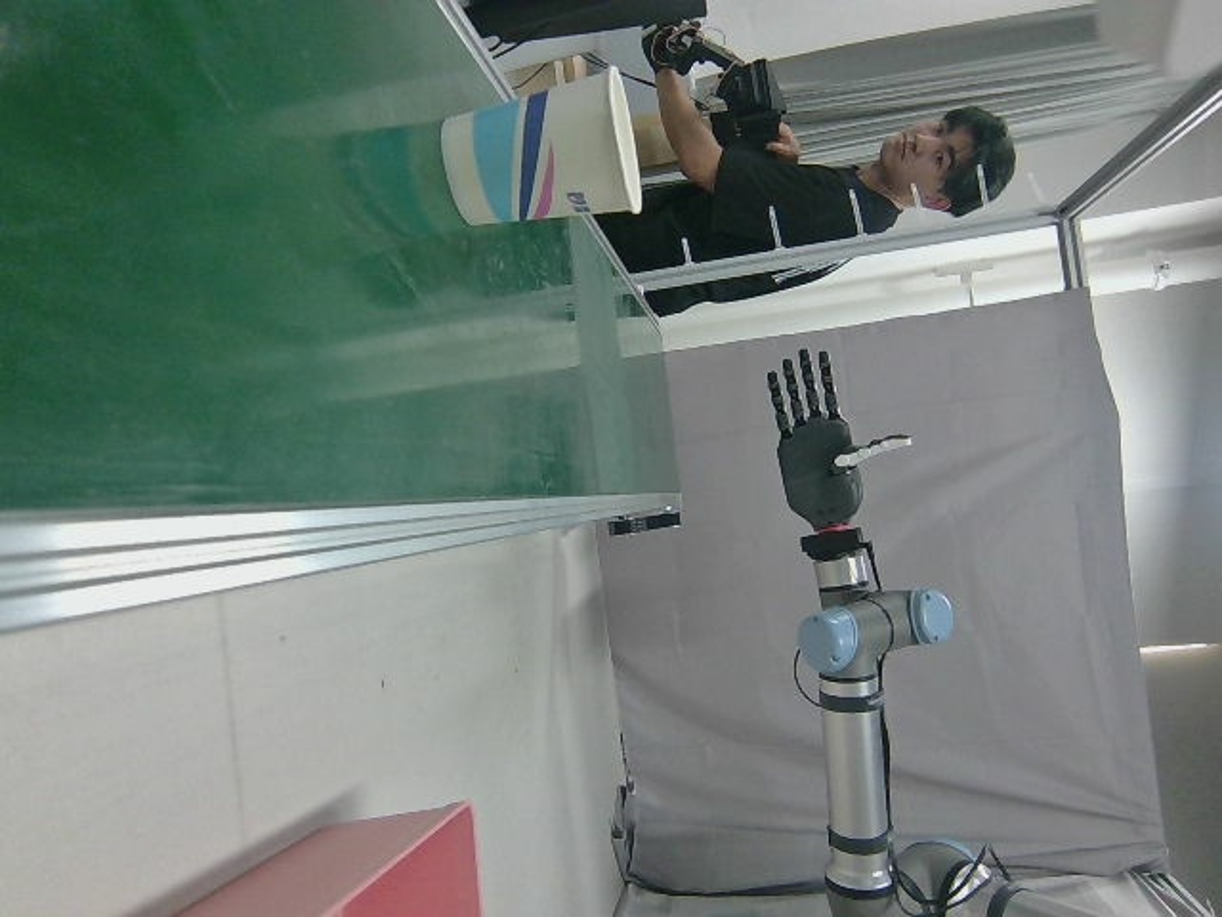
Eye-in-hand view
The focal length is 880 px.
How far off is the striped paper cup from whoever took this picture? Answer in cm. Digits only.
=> 40.3
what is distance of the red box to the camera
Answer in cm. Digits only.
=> 60.8
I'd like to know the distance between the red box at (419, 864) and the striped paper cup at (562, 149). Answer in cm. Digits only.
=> 48.2
